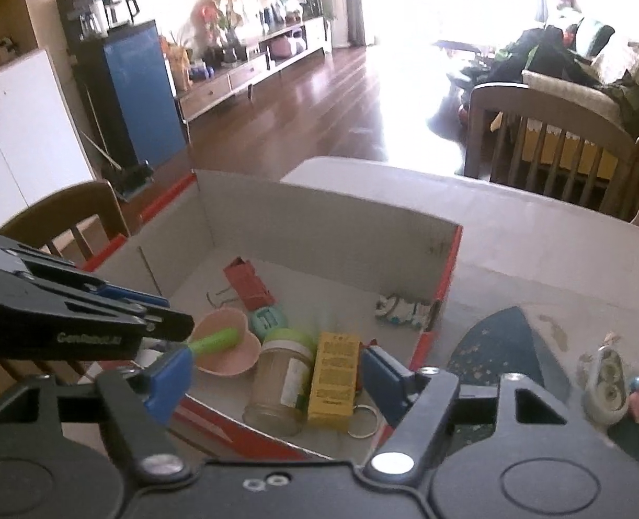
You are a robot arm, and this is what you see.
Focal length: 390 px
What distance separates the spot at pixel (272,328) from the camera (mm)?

353 mm

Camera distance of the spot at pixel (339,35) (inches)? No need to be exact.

171 in

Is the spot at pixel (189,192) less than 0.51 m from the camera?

Yes

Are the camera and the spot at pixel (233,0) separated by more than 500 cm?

No

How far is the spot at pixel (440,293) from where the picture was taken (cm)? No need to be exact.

26 cm

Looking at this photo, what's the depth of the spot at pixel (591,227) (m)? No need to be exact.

0.46 m

